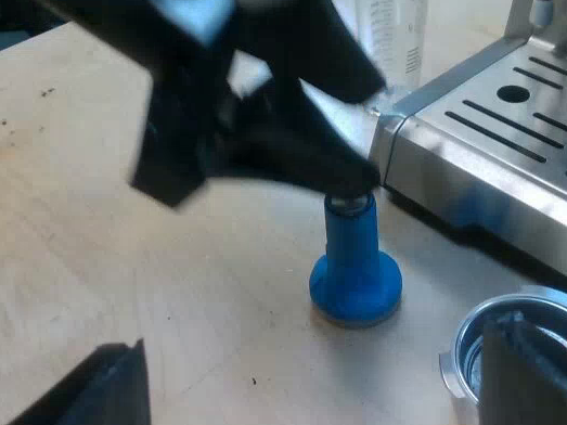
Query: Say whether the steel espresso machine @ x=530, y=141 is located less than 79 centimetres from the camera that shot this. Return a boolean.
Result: true
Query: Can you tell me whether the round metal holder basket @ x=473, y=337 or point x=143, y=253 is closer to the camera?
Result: the round metal holder basket @ x=473, y=337
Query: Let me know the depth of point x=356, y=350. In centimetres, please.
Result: about 34 centimetres
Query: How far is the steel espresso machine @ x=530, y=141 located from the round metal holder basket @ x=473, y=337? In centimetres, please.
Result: about 14 centimetres
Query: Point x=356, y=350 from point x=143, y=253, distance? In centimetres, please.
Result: about 15 centimetres
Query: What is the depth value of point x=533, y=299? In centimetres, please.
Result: about 27 centimetres
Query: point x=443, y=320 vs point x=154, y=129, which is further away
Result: point x=443, y=320
